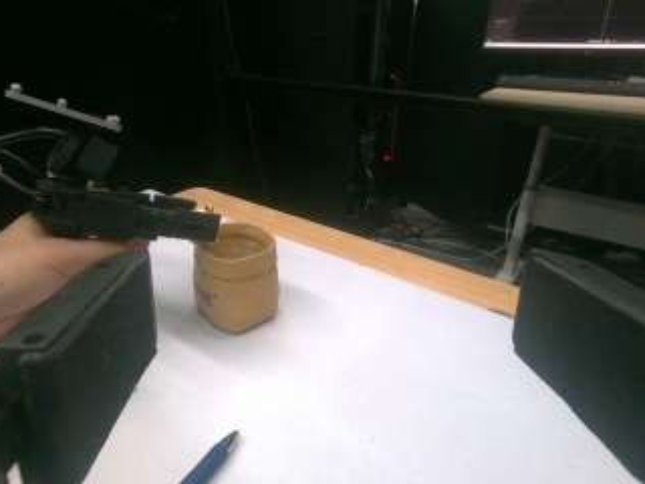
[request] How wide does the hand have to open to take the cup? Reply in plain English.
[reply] Around 7.2 centimetres across.
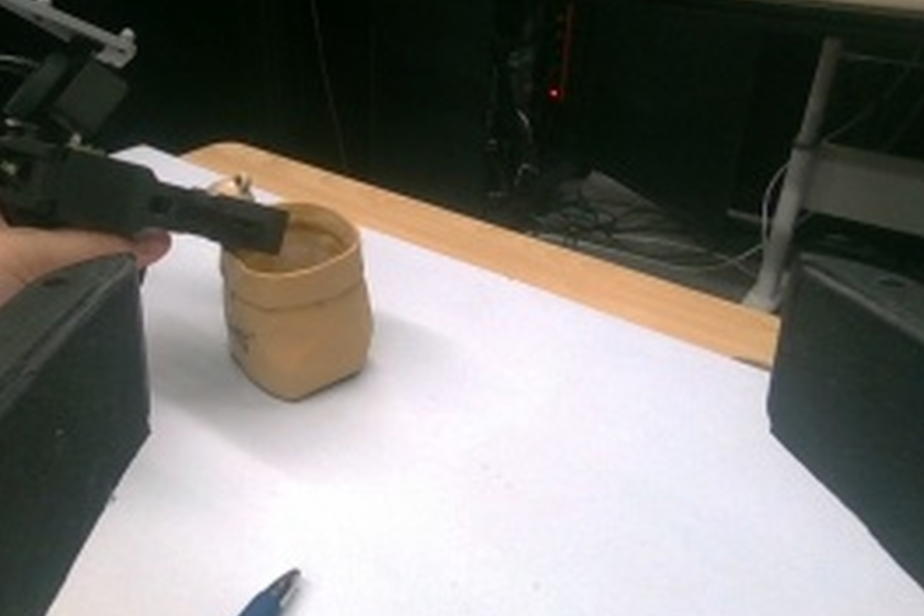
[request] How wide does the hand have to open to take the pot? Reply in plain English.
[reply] Around 7.1 centimetres across.
